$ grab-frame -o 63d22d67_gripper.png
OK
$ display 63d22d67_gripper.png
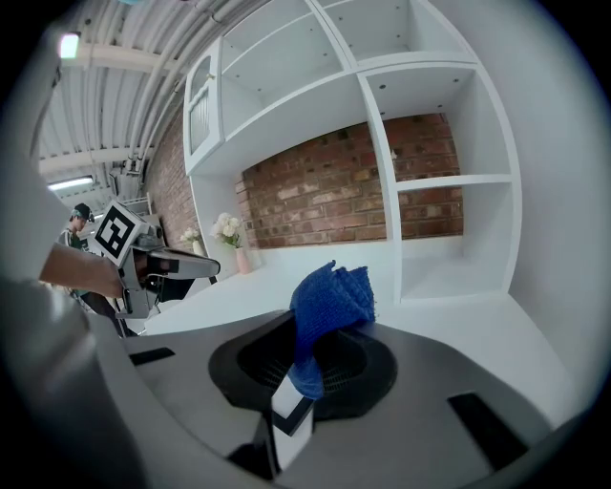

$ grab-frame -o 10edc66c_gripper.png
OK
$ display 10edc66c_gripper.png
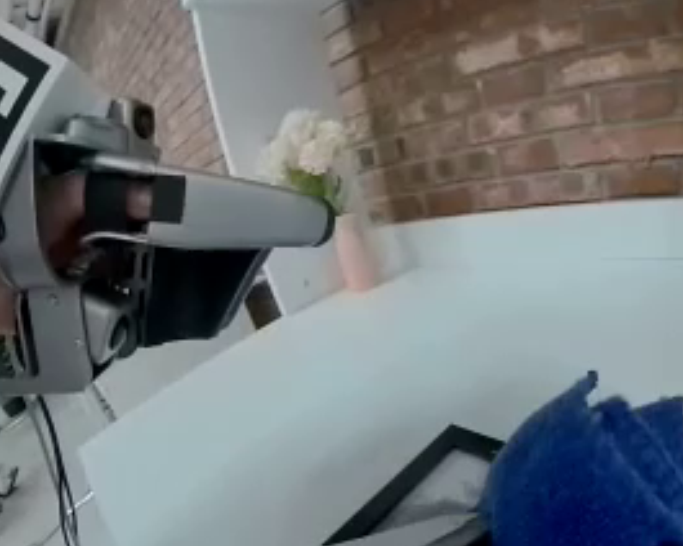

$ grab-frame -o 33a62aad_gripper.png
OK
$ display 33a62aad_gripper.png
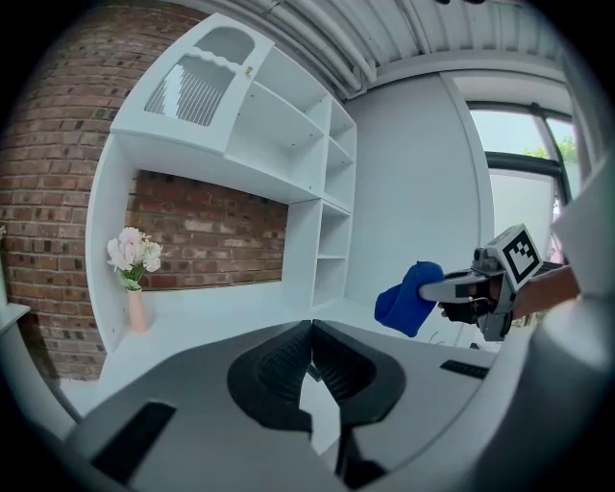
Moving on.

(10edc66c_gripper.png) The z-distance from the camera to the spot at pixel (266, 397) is 43 cm.
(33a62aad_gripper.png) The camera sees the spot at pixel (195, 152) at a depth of 27 cm.
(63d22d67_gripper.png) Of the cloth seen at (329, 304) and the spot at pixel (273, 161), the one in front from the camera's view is the cloth seen at (329, 304).
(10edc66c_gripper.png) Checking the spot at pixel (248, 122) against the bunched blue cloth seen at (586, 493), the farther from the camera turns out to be the spot at pixel (248, 122).
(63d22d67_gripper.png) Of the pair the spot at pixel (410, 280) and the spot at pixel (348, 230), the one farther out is the spot at pixel (348, 230).
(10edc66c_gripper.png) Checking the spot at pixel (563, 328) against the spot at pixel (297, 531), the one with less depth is the spot at pixel (297, 531).
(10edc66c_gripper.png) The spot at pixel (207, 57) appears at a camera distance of 61 cm.
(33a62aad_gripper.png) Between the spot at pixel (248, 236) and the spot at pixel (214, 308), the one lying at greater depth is the spot at pixel (248, 236).
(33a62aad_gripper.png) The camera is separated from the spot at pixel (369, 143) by 103 cm.
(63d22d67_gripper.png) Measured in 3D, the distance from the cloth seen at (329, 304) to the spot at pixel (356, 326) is 2 cm.
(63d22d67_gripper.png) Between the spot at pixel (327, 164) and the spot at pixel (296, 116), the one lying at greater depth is the spot at pixel (327, 164).
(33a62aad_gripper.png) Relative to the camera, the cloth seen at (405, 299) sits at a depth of 21 cm.
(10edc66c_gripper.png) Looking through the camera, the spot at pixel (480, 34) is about 58 cm away.
